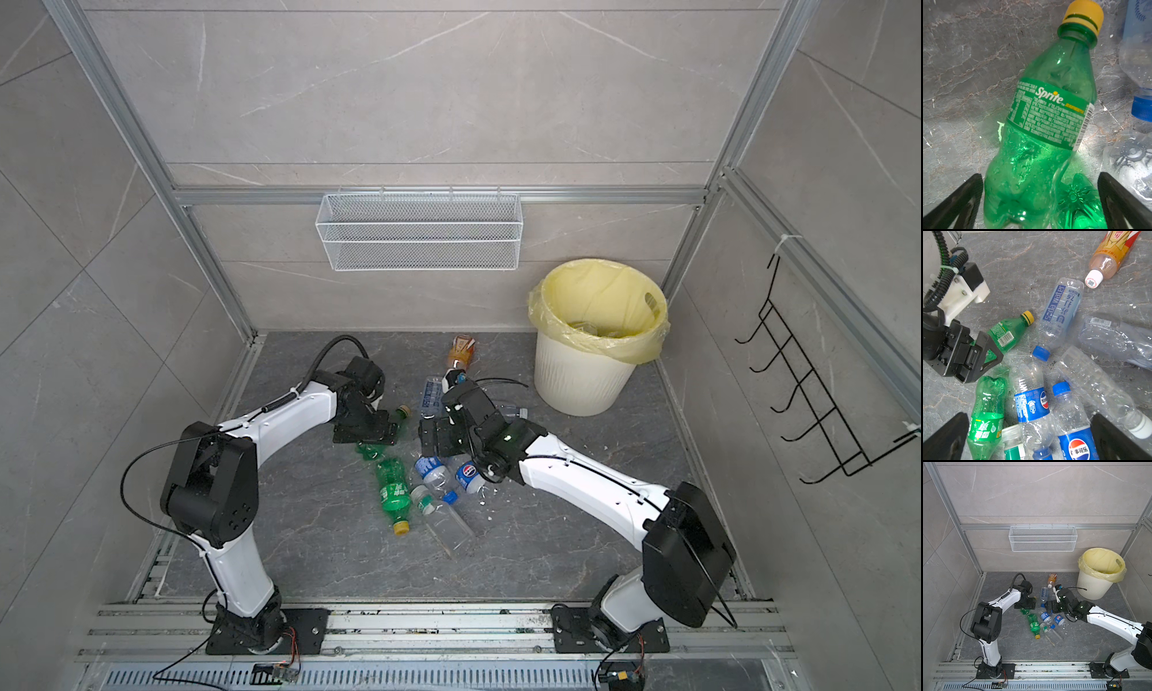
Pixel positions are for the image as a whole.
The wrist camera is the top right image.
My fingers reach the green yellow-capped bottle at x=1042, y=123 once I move 0 centimetres to the right, 5 centimetres up and 0 centimetres forward.
